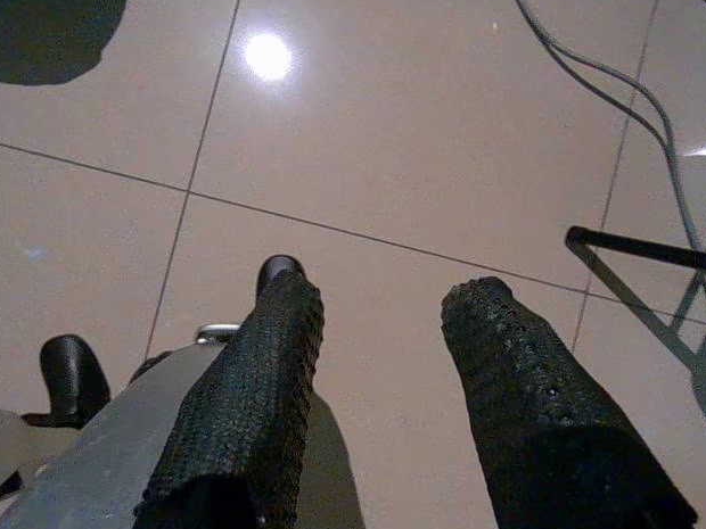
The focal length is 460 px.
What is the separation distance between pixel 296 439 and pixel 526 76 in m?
0.743

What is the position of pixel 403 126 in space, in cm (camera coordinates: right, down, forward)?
(7.4, -20.1, 66.4)

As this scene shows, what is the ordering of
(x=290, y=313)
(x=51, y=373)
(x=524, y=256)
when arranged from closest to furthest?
1. (x=290, y=313)
2. (x=51, y=373)
3. (x=524, y=256)

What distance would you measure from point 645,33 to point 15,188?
3.126ft

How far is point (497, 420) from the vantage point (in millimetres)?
74

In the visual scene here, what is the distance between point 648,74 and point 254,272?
0.685 metres

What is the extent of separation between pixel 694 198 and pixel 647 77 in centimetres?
20.8

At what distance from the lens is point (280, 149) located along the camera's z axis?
2.128 feet

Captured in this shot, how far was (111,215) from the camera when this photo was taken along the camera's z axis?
0.623 meters

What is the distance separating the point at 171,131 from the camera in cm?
63.1

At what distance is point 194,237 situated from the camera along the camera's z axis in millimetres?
638

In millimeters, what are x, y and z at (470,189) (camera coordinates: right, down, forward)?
(174, -111, 673)

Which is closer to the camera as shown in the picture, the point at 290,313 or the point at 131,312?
the point at 290,313

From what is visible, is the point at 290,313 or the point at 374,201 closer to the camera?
the point at 290,313

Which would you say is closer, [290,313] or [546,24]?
[290,313]

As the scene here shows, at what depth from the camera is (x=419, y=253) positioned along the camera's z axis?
0.676 metres

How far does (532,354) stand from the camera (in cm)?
6.9

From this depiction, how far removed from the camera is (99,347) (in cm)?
62.2

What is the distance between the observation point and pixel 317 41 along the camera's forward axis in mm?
648

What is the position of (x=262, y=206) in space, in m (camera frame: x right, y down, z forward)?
(-0.128, -0.082, 0.645)

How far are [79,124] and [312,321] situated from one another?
671 mm

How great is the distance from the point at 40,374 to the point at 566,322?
0.763 m

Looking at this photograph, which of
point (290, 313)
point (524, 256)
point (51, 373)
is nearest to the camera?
point (290, 313)
